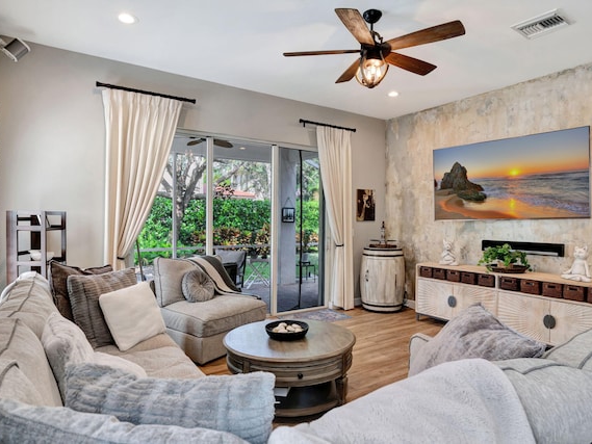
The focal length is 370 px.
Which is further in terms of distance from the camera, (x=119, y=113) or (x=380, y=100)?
(x=380, y=100)

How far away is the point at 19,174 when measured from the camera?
335 centimetres

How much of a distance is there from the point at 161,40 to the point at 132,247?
2.03 metres

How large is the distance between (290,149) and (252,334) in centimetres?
306

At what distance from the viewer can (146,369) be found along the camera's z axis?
83.0 inches

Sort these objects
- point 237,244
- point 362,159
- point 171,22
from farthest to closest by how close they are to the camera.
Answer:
point 362,159 > point 237,244 > point 171,22

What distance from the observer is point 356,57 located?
3.59m

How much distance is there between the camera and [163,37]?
3.26 m

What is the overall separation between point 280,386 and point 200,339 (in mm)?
1177

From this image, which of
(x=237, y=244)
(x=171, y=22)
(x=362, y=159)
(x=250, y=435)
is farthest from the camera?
(x=362, y=159)

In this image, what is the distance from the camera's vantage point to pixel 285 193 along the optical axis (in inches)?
200

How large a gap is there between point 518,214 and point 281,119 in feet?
10.2

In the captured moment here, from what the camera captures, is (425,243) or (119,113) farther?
(425,243)

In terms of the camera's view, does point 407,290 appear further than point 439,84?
Yes

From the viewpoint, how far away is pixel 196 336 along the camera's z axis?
324 cm

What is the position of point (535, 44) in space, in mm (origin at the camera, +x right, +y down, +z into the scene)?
(2136, -1587, 3299)

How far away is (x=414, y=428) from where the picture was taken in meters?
0.71

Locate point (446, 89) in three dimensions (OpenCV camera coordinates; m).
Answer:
(1.82, -1.59, 4.48)

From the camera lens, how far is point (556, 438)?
2.78 ft

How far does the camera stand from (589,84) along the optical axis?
3.70 meters

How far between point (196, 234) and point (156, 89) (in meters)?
1.64

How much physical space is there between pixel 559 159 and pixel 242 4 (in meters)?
3.49

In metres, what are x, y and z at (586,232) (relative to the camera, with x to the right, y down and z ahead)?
(2.94, 0.11, 3.74)
